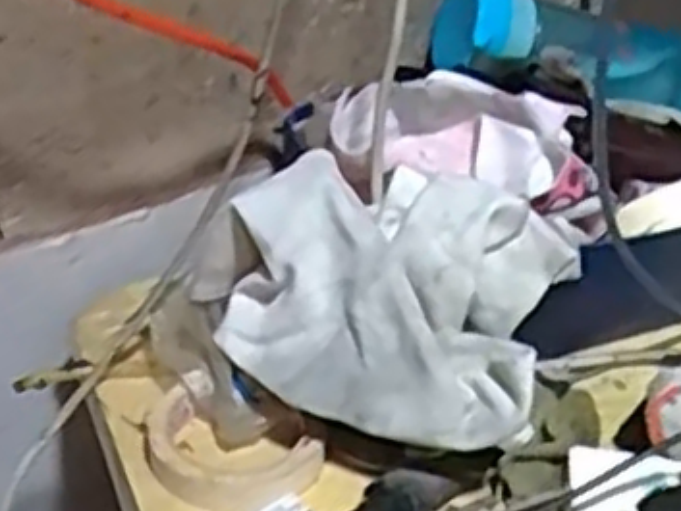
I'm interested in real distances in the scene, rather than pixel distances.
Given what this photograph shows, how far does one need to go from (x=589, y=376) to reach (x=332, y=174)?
0.700ft

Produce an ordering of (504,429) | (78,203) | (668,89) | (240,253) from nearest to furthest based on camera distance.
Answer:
(504,429) → (240,253) → (78,203) → (668,89)

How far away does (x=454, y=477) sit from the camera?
0.64m

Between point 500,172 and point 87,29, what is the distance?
0.873 ft

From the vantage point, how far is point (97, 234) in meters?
0.78

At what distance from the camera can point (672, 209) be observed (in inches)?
28.12

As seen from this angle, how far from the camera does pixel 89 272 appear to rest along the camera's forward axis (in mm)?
795

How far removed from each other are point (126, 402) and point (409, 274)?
0.21 meters

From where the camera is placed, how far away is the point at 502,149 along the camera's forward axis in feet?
2.25

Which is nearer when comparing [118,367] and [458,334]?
[458,334]

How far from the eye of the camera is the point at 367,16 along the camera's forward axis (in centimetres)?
80.2

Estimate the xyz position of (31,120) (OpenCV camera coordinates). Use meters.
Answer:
(-0.199, -0.087, 0.733)

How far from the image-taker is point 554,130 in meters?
0.70

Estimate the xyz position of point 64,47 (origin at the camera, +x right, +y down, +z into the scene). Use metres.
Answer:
(-0.171, -0.130, 0.706)

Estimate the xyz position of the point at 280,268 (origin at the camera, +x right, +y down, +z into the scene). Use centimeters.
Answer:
(-3.3, 0.7, 63.4)

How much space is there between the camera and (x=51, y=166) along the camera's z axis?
75.4 centimetres

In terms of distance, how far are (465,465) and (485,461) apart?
1.1 centimetres

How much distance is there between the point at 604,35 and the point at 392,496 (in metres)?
0.39

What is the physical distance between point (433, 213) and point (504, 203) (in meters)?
0.04

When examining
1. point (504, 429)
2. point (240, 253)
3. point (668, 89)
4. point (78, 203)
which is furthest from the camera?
point (668, 89)

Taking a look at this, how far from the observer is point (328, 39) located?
79.9 cm

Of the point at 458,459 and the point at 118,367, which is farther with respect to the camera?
the point at 118,367

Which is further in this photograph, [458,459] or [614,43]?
[614,43]
